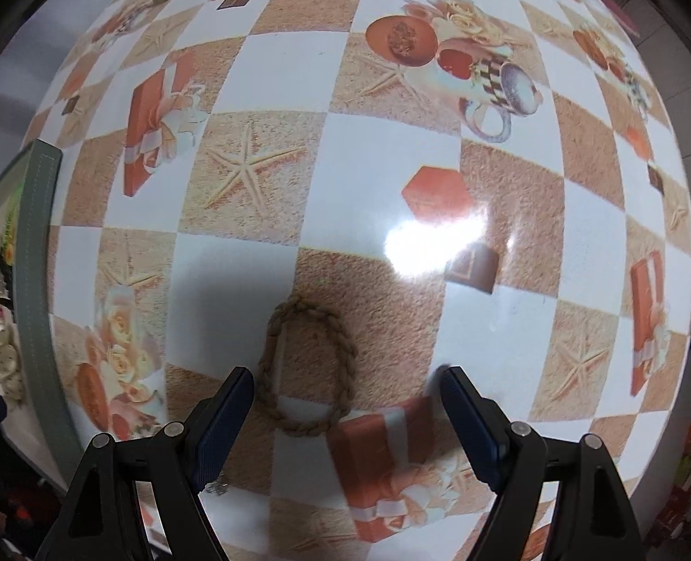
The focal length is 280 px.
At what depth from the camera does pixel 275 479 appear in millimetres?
118

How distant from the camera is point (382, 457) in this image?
117mm

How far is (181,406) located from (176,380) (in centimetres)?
1.5

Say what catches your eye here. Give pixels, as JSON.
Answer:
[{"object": "braided rope bracelet", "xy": [307, 365]}]

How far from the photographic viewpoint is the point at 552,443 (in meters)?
0.059

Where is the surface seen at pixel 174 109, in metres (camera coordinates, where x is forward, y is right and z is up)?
(0.121, -0.099, 0.102)

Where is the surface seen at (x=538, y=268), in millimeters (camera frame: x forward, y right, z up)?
(114, 93, 7)

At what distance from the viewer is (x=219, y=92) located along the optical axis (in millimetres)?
120

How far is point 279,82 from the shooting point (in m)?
0.119

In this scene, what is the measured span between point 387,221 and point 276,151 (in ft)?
0.199

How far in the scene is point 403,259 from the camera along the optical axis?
11.7 centimetres

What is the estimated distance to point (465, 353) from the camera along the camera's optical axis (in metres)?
0.116

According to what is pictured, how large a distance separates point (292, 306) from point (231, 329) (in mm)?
31

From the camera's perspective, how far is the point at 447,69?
11.6cm

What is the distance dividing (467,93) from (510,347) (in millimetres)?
131
